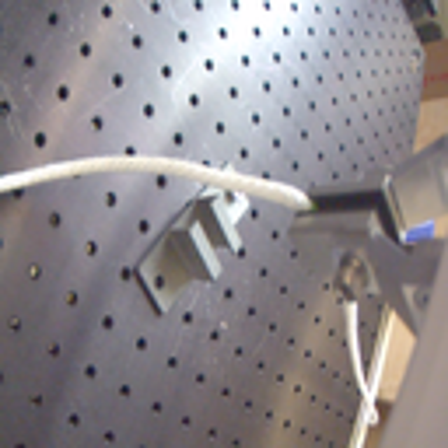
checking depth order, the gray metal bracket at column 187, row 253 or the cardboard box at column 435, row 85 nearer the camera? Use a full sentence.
Between the gray metal bracket at column 187, row 253 and the cardboard box at column 435, row 85, the lens is nearest to the gray metal bracket.

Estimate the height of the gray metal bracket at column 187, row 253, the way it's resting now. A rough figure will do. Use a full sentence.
The gray metal bracket at column 187, row 253 stands 0.03 meters high.

